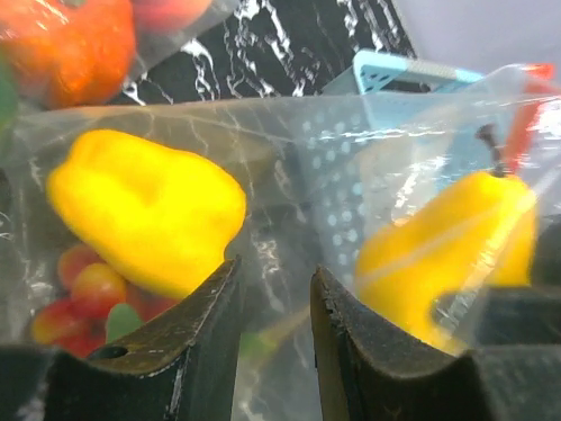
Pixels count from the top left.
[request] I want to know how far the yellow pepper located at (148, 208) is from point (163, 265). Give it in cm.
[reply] approx. 2.5 centimetres
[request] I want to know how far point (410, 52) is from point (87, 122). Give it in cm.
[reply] approx. 41.0 centimetres
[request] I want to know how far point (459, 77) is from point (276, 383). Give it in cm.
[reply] approx. 29.5 centimetres
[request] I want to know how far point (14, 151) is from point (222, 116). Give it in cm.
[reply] approx. 13.4 centimetres
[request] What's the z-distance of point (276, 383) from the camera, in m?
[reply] approx. 0.285 metres
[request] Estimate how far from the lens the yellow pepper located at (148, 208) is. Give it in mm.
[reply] approx. 187 millimetres
